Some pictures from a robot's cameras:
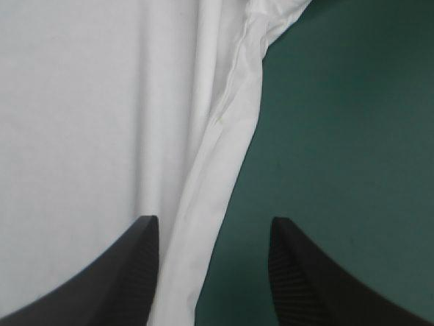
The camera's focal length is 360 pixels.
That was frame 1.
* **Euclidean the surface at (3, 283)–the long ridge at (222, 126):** 20.3 cm
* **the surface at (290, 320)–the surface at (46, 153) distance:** 26.4 cm
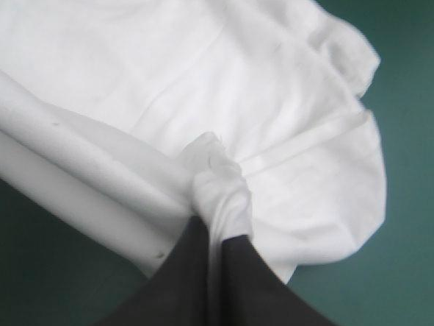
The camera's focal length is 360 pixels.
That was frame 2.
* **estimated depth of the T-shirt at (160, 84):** 26.0 cm
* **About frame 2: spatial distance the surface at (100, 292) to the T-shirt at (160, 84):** 14.3 cm
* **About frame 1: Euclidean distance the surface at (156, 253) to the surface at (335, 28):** 28.8 cm
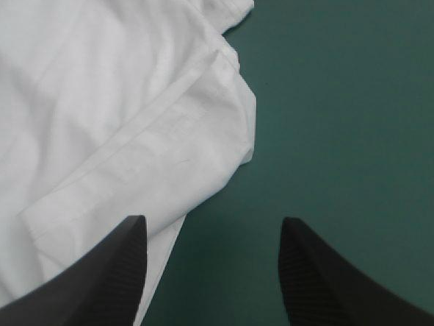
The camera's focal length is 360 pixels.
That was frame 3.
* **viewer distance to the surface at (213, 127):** 26.1 cm
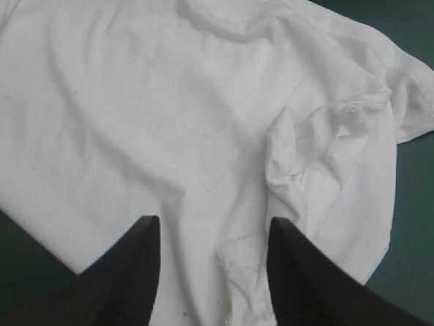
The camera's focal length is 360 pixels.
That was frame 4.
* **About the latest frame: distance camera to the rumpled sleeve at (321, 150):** 30.5 cm
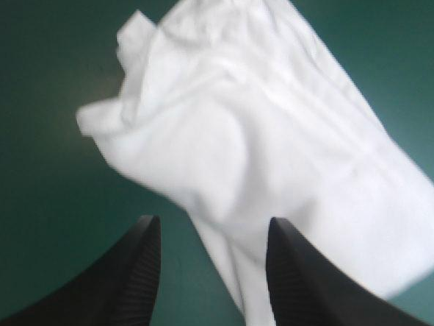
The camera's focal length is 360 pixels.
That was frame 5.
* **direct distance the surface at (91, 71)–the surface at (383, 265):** 27.5 cm
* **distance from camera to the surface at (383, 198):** 26.4 cm
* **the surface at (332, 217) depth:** 26.1 cm
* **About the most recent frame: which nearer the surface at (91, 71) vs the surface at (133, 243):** the surface at (133, 243)
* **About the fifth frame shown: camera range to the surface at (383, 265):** 25.8 cm
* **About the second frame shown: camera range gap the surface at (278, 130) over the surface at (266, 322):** 19.6 cm
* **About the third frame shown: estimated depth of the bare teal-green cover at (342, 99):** 29.5 cm
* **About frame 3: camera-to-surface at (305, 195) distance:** 27.9 cm
